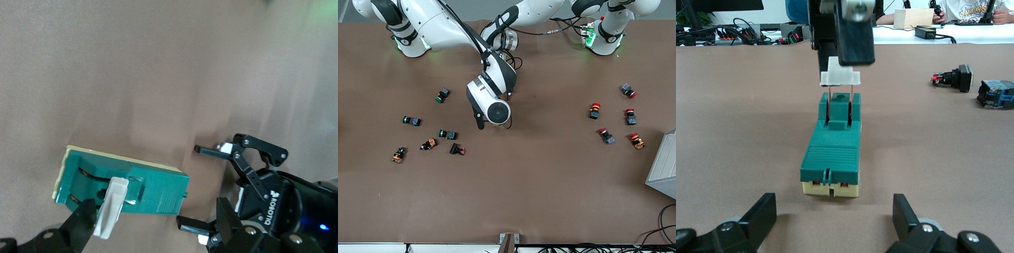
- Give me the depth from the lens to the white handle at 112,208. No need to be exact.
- ~6 in
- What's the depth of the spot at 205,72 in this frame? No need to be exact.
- ~9 in
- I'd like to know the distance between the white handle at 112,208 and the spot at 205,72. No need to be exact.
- ~7 in
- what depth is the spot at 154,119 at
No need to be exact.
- ~9 in
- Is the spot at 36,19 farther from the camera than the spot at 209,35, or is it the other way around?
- The spot at 209,35
